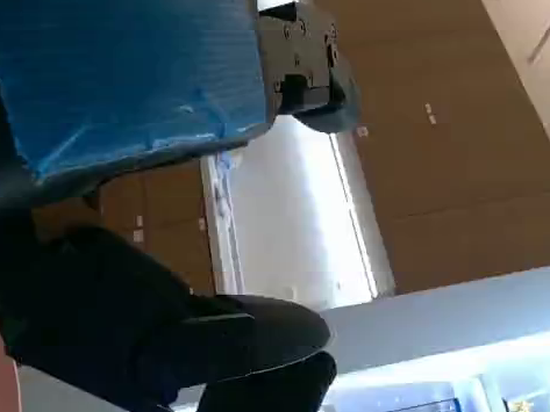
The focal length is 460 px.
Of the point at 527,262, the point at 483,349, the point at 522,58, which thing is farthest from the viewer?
the point at 522,58

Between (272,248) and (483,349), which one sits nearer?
(483,349)

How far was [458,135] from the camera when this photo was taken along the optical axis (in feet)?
6.78

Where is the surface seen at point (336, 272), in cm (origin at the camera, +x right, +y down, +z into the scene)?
(28.2, 30.4, 207.0)

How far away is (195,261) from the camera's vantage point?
6.116 feet

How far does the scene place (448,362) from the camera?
3.256ft

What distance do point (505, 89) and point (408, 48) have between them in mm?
503

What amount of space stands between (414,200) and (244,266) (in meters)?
0.81

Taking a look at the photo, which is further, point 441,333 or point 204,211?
point 204,211

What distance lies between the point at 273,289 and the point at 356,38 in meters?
1.33

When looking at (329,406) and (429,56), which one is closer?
(329,406)

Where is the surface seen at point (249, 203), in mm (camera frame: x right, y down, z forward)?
(-126, -9, 2262)

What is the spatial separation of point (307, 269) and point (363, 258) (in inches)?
10.37

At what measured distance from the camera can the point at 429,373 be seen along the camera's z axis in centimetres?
102.7

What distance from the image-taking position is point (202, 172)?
206.2 centimetres

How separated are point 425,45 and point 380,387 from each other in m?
1.83

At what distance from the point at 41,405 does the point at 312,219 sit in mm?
1485

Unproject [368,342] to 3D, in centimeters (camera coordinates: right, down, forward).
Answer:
(20.5, 30.2, 98.2)

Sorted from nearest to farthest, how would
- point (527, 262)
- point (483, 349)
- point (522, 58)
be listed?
point (483, 349), point (527, 262), point (522, 58)

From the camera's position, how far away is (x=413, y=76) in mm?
2229

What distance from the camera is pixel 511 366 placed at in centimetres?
103.2

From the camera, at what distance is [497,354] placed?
996 mm

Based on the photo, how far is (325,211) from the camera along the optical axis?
7.240 ft
